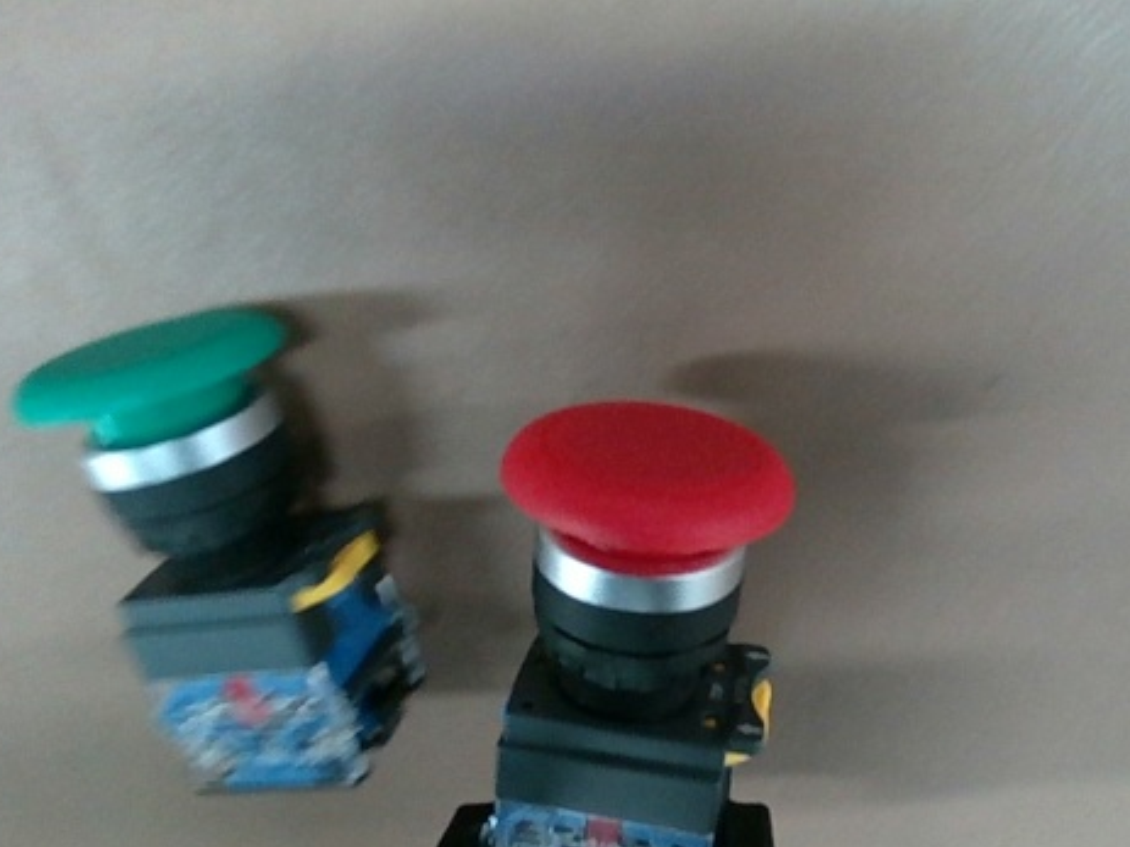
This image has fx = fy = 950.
| the red cap est. width (meters) | 0.04 |
| camera range to the green-capped button (meters) | 0.14 |
| distance the green-capped button at pixel (159, 382) to the red cap at pixel (643, 486) (meters) | 0.08 |
